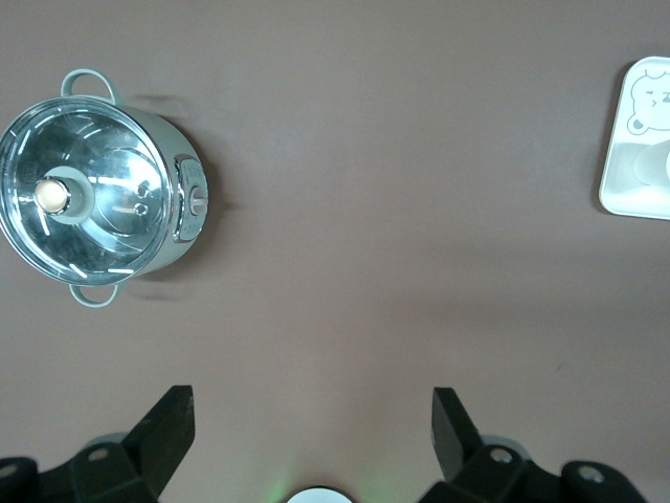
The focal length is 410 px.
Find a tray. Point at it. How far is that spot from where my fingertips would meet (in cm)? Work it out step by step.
Where the fingertips would meet: pixel (312, 409), depth ≈ 16.4 cm
Tray: pixel (637, 147), depth ≈ 58.6 cm
Ahead = object depth - fingertip depth = 58.6 - 16.4 = 42.2 cm
Right of the fingertips ≈ 44.6 cm
Down from the fingertips ≈ -22.1 cm
Straight-line distance = sqrt(ahead^2 + right^2 + down^2) = sqrt(42.2^2 + 44.6^2 + (-22.1)^2) = 65.3 cm
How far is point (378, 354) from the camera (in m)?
0.672
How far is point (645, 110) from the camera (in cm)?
57.8
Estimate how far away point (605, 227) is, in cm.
61.5
